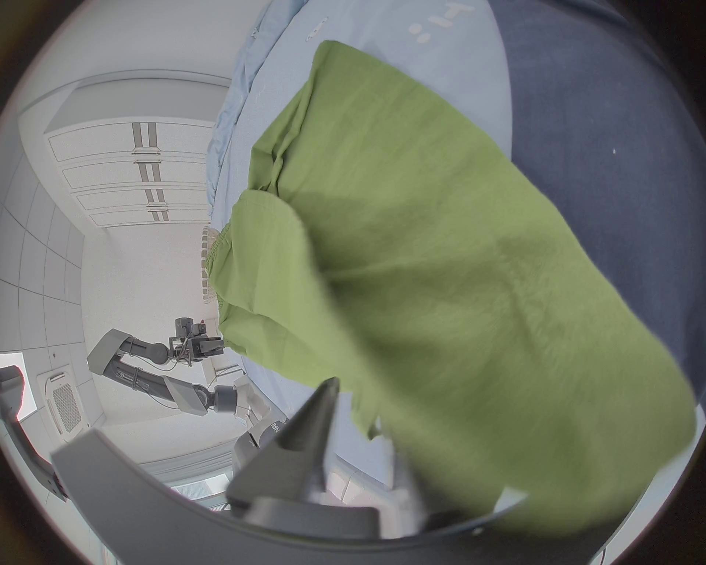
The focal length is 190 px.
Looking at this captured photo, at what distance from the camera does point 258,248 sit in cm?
19.0

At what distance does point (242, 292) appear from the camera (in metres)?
0.22

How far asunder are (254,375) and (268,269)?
362mm

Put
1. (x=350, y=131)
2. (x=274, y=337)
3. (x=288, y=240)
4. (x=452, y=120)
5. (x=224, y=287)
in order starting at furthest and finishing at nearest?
(x=224, y=287) → (x=274, y=337) → (x=288, y=240) → (x=350, y=131) → (x=452, y=120)

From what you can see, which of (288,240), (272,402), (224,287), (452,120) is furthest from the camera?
(272,402)

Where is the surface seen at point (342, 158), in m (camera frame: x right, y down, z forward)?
(-0.006, -0.086, 0.117)

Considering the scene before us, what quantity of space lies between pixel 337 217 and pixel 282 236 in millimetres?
55

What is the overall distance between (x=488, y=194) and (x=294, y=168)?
164 millimetres

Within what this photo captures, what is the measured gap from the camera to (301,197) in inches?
6.02

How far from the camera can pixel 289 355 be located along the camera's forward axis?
16.0 centimetres

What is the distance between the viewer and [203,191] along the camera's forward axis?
1.48 metres

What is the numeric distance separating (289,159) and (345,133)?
0.08 meters

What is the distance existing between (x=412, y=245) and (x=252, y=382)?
54.5cm

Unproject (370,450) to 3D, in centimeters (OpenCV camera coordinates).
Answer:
(1.6, 14.3, 13.1)

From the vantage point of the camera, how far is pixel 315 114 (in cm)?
13.0

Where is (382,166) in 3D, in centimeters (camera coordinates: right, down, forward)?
(1.7, -6.6, 9.7)

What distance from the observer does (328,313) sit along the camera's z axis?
110 millimetres

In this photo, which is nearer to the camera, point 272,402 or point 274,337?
point 274,337

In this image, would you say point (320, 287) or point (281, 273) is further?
point (281, 273)

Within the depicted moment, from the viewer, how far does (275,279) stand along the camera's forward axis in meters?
0.16

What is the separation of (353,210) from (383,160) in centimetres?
3.5

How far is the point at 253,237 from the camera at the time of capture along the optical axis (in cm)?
19.6

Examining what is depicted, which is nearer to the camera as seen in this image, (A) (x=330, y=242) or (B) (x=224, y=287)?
(A) (x=330, y=242)
